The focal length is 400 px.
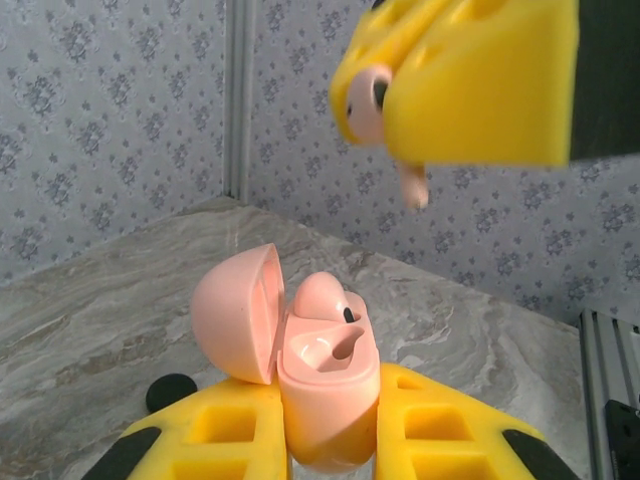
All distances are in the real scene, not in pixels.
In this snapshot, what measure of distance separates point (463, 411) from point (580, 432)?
19.17 inches

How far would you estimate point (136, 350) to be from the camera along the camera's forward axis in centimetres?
45.4

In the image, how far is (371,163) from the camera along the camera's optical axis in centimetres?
74.3

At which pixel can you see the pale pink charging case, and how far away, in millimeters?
(325, 375), 71 millimeters

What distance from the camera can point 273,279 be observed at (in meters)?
0.097

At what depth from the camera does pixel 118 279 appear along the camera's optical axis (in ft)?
1.846

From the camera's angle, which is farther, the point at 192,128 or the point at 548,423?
the point at 192,128

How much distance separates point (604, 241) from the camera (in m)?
0.601

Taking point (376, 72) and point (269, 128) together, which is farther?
point (269, 128)

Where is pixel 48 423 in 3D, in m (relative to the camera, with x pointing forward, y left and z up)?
(0.366, 0.253, -0.171)

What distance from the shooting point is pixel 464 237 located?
70.7 centimetres

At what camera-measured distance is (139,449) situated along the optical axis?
0.058 meters

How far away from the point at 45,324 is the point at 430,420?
21.09 inches

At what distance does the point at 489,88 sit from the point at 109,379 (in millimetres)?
463

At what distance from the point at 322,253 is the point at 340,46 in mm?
366

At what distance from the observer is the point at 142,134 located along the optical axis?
663 mm

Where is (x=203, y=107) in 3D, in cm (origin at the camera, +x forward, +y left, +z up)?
(76.4, 22.6, 25.6)

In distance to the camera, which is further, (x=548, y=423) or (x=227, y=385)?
(x=548, y=423)
